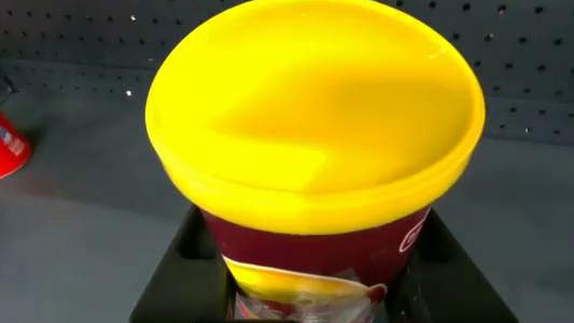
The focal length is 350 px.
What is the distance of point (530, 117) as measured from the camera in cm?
33.7

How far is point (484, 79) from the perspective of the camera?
31.8 cm

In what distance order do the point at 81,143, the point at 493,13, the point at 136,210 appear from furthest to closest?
the point at 81,143, the point at 136,210, the point at 493,13

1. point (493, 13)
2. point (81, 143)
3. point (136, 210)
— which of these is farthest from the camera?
point (81, 143)

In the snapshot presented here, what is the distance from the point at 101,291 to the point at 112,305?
0.054 feet

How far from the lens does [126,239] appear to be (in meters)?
0.304

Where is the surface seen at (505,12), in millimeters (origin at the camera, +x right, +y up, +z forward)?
(166, 114, 275)

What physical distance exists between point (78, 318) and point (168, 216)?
10.3 centimetres

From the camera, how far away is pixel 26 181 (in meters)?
0.352

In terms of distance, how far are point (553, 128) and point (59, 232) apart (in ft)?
1.536

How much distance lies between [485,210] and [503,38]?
14.3 cm

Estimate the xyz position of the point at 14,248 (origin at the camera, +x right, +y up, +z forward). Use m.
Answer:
(-0.241, -0.077, 0.301)

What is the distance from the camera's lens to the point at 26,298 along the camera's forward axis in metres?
0.270

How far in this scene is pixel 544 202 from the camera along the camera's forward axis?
1.033ft

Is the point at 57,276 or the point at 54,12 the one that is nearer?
the point at 57,276

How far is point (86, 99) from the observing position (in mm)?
440

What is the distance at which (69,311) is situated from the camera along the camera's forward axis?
26.2cm

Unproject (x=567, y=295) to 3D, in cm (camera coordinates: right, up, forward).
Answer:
(20.6, -9.9, 26.4)

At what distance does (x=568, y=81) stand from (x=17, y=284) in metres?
0.487

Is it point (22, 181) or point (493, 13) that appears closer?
point (493, 13)

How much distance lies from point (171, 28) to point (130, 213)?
18.4cm

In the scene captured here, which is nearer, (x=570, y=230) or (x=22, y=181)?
(x=570, y=230)

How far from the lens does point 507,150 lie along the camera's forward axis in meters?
0.352
